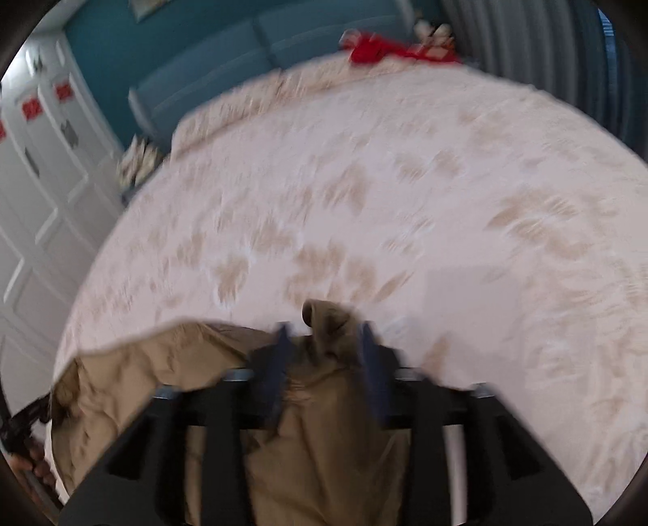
Q1. In this photo, does the spot at (455, 98) lie less than 200 mm from the point the shot was taken from?
A1. no

Q2. In this photo, does the spot at (218, 90) lie less than 2000 mm from the point the shot was taken from?
A2. yes

Q3. In this photo, does the spot at (292, 176) lie less than 210 mm from the point the shot was taken from?
A3. no

